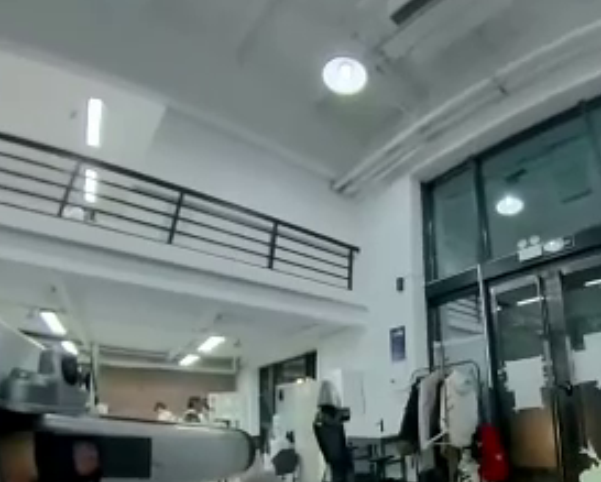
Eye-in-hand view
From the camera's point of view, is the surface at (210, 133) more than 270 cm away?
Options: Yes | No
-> Yes
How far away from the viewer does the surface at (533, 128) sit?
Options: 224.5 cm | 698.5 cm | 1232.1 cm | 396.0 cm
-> 396.0 cm
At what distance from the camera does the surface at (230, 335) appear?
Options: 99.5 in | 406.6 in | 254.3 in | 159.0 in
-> 254.3 in
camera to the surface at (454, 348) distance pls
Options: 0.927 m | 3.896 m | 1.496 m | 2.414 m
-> 3.896 m
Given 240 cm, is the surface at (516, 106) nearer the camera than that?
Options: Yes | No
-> No
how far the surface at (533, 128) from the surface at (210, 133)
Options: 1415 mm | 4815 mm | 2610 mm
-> 4815 mm
